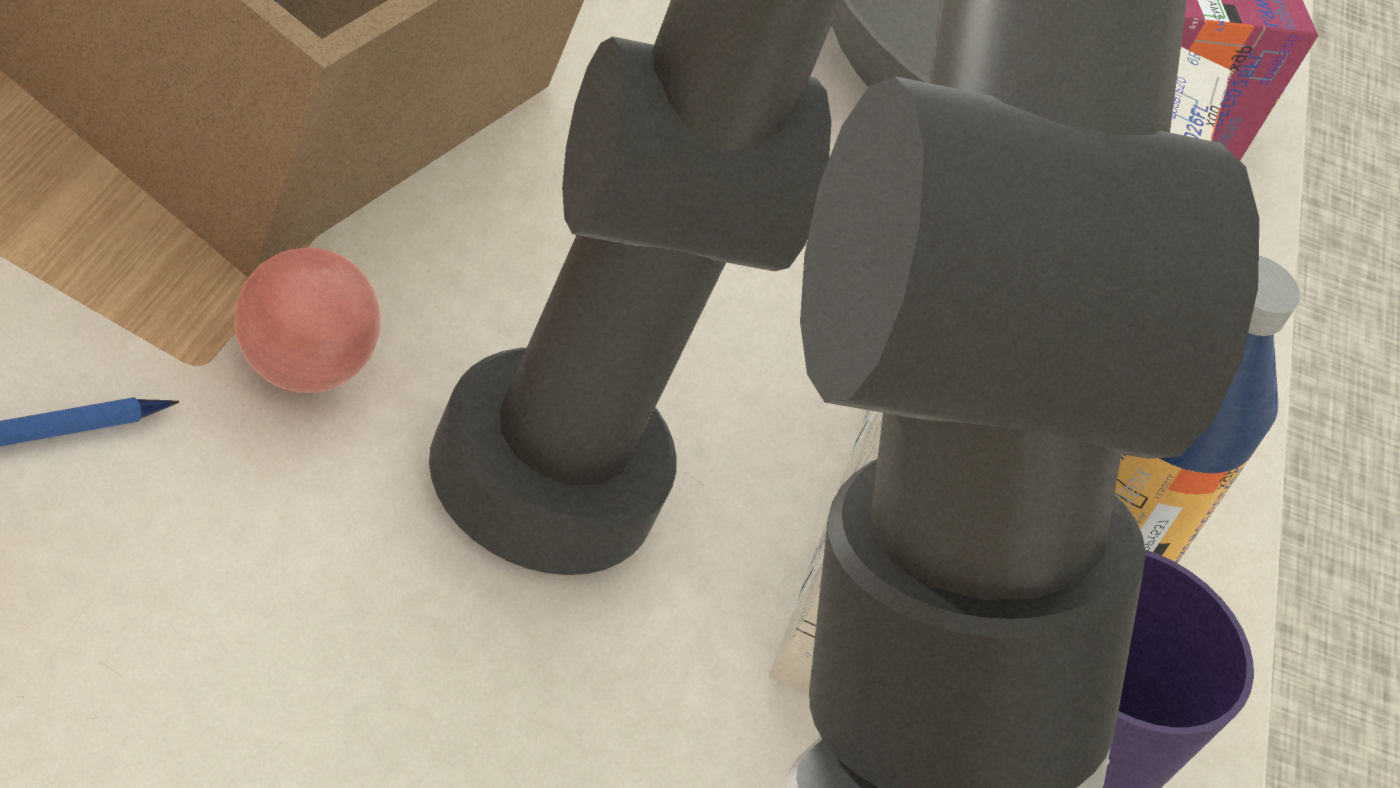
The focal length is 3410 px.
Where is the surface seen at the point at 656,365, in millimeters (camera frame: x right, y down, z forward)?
(-16, -11, 1266)

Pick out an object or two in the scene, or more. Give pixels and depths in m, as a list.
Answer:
- ball (307, 320): 1.302 m

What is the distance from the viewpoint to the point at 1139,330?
2.340ft

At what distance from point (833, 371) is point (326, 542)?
59.3 centimetres

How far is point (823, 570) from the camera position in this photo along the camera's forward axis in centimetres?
79.0

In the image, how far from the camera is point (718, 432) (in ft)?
4.610

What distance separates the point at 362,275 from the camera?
132.5 centimetres

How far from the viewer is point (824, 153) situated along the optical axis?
119.8cm

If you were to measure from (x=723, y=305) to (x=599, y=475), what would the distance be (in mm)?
168

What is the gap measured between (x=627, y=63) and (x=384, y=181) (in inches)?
10.26

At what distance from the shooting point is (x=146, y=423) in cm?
130.7

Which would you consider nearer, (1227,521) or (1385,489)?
(1227,521)

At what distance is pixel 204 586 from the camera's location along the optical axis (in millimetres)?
1264

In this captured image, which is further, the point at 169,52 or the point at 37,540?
the point at 169,52

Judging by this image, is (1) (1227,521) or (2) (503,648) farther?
(1) (1227,521)

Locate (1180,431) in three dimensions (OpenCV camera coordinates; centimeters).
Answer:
(10.3, 0.8, 73.2)

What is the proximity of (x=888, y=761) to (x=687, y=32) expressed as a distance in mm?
441

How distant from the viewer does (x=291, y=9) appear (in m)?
1.484
